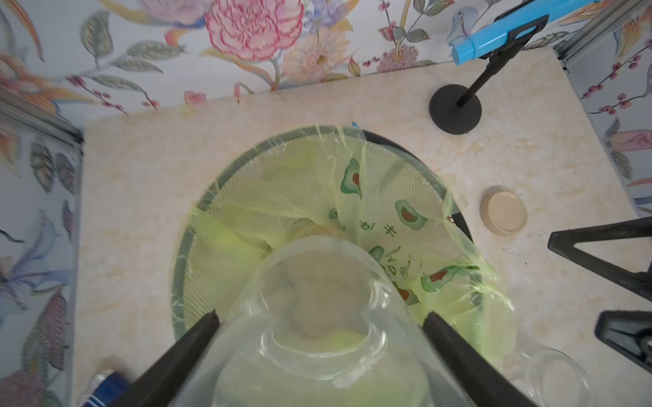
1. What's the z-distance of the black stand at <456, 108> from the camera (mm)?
497
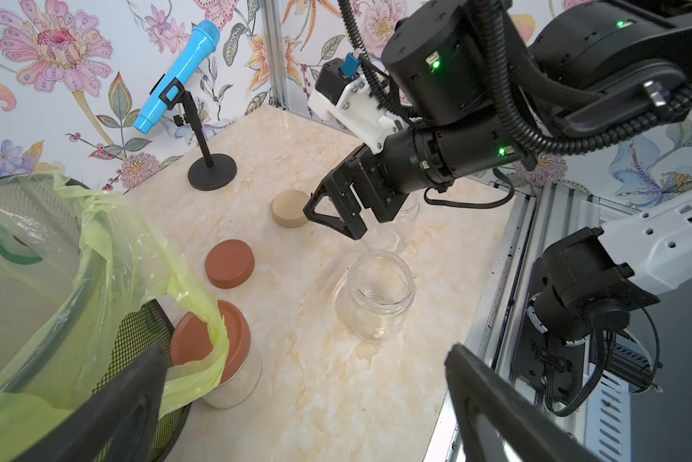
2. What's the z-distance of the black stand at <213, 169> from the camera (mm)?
661
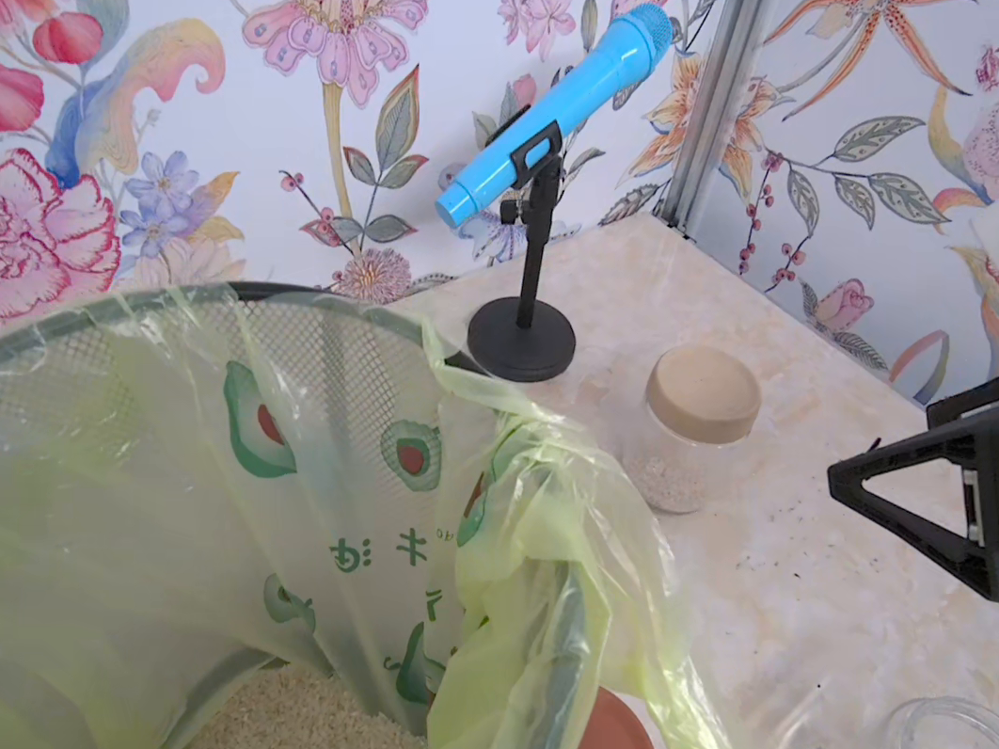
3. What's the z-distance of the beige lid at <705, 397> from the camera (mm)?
466
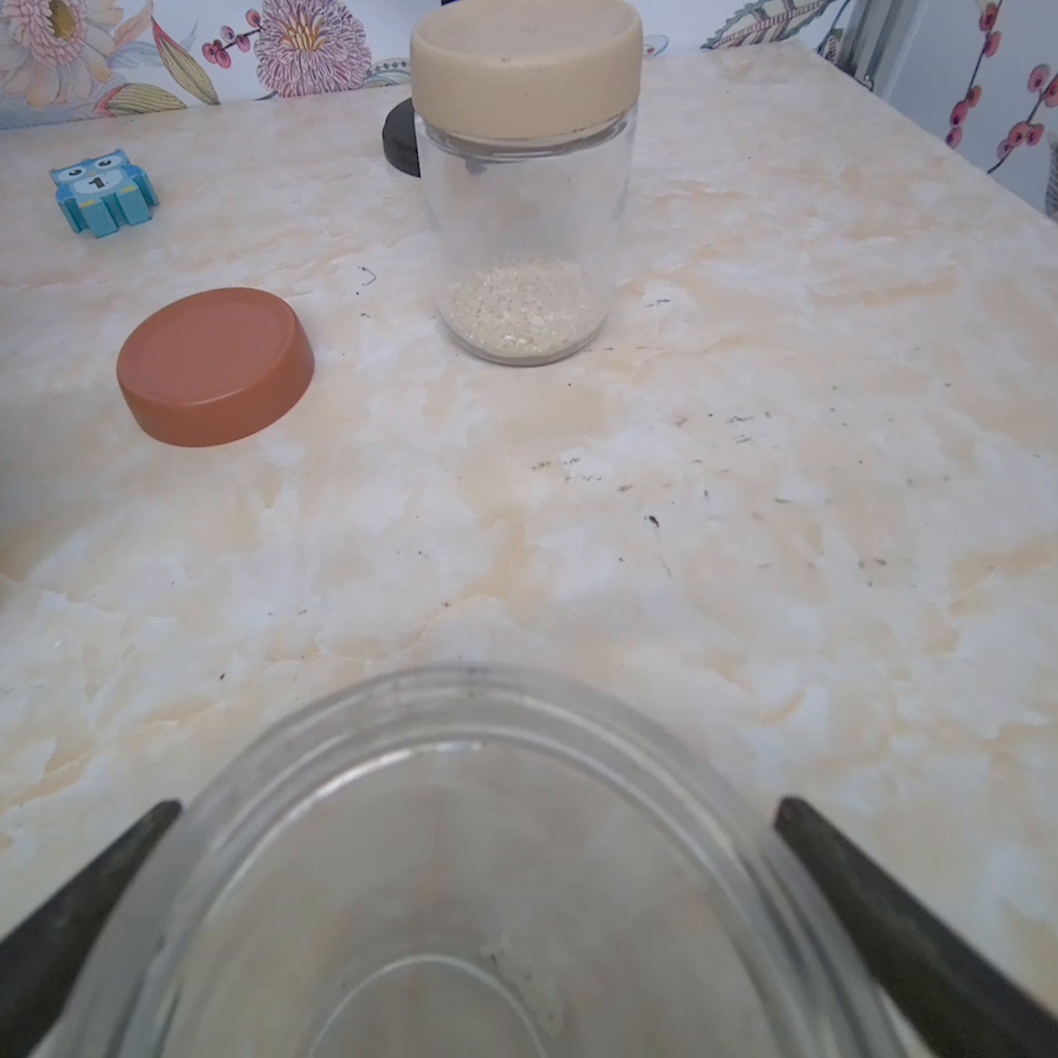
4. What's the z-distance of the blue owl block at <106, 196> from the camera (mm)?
364
